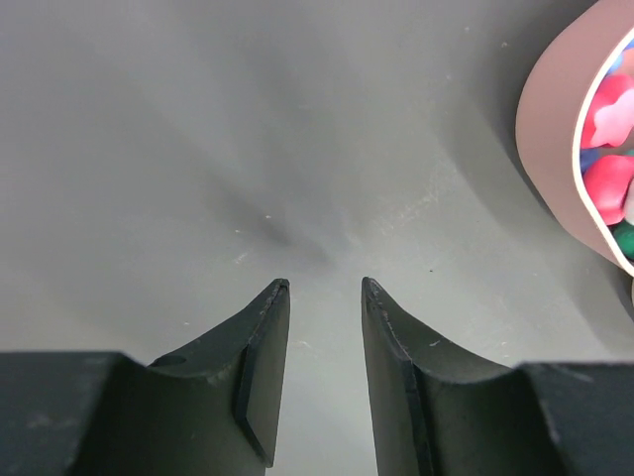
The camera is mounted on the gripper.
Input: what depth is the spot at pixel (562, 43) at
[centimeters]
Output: 12.5 centimeters, roughly.
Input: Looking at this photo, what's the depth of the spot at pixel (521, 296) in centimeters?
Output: Roughly 18.4 centimeters.
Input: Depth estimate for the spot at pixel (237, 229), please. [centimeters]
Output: I'd say 16.1 centimeters.
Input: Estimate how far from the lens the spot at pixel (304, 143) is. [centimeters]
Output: Roughly 14.9 centimeters from the viewpoint.
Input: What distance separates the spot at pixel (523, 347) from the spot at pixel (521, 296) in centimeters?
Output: About 3.2 centimeters apart.
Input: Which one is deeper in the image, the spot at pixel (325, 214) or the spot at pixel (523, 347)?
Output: The spot at pixel (523, 347).
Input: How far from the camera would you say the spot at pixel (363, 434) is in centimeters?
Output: About 21.4 centimeters from the camera.
